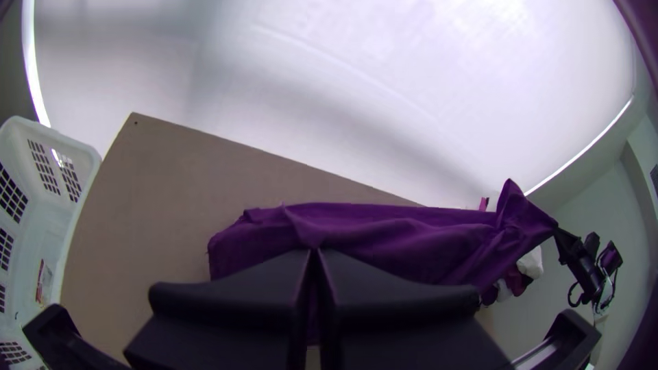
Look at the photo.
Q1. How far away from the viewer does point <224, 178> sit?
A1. Roughly 40.3 centimeters.

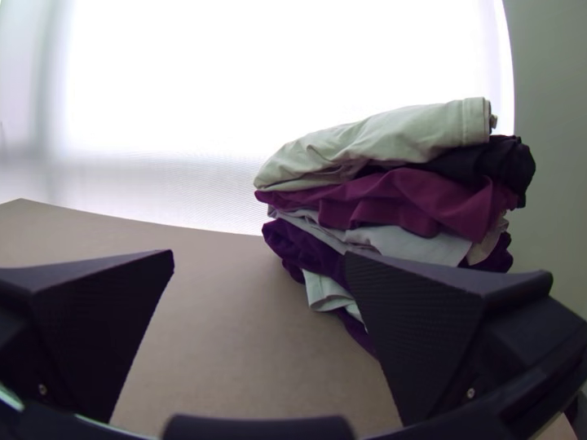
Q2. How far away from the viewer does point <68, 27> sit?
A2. Roughly 48.8 centimeters.

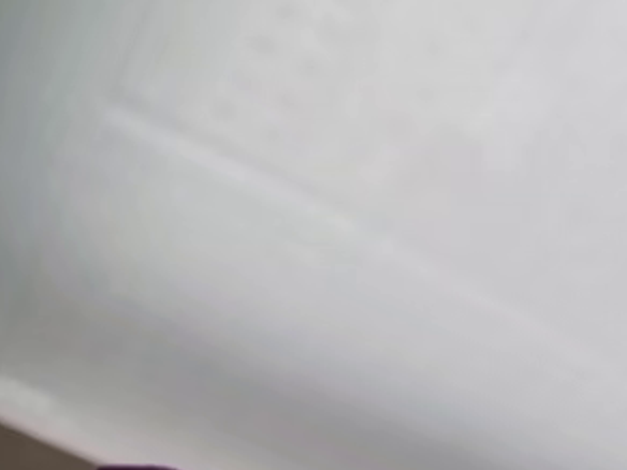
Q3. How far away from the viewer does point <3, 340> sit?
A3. Roughly 52.1 centimeters.

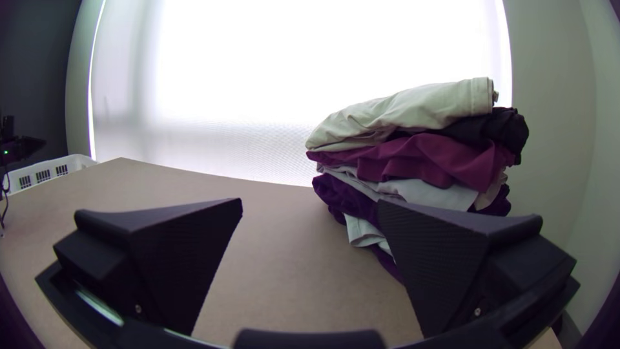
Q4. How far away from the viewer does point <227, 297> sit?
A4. Roughly 20.0 centimeters.

